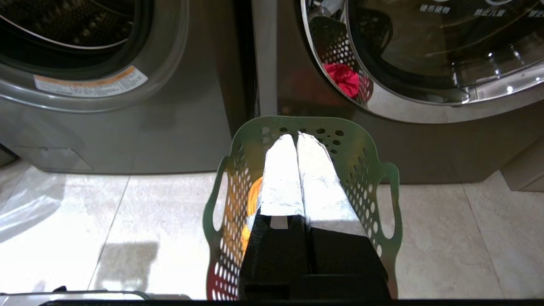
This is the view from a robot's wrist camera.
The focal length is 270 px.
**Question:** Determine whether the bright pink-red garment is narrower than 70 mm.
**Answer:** yes

